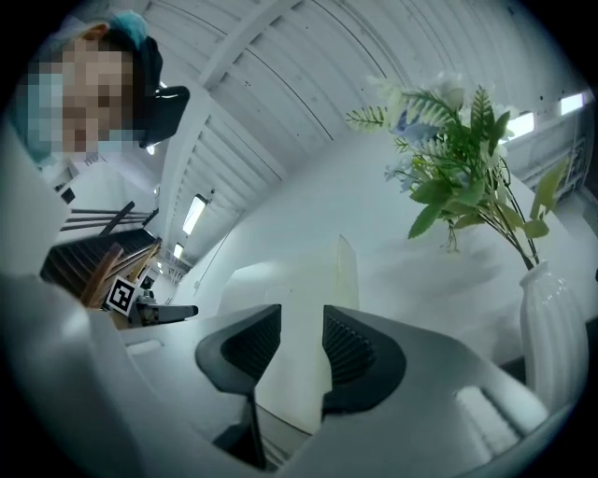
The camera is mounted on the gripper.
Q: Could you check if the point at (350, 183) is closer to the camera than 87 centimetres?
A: yes
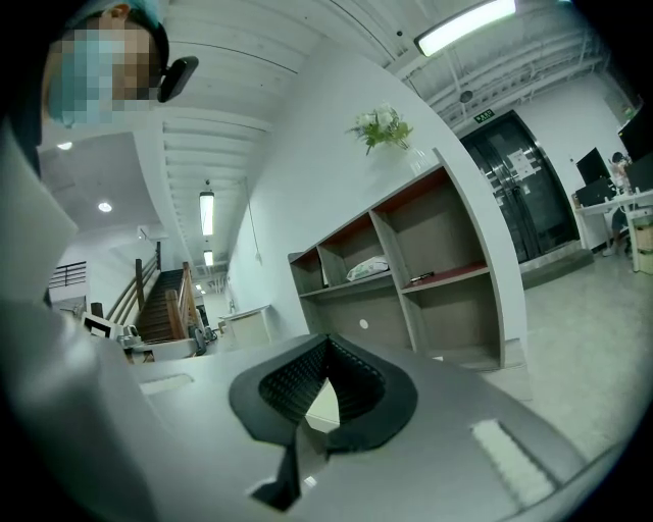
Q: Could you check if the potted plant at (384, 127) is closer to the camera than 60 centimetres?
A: yes
